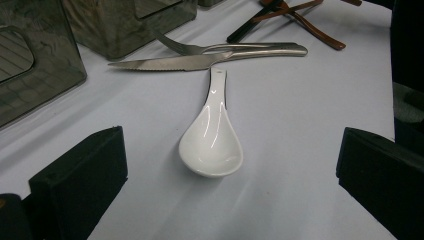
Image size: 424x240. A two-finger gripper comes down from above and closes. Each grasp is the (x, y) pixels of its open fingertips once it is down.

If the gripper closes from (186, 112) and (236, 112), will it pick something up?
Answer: Yes

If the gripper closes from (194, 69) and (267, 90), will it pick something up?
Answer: No

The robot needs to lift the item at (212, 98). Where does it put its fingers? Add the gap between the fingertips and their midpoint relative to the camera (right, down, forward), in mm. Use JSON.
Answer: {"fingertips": [[185, 114], [244, 127]], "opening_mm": 50, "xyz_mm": [2, 1, 179]}

